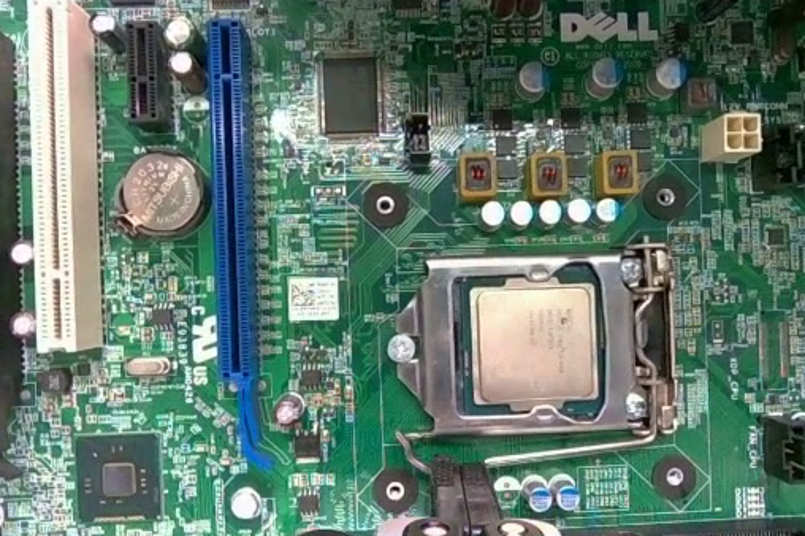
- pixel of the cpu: (533, 346)
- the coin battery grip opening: 2.3 cm
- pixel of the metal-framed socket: (434, 357)
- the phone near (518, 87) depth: not visible
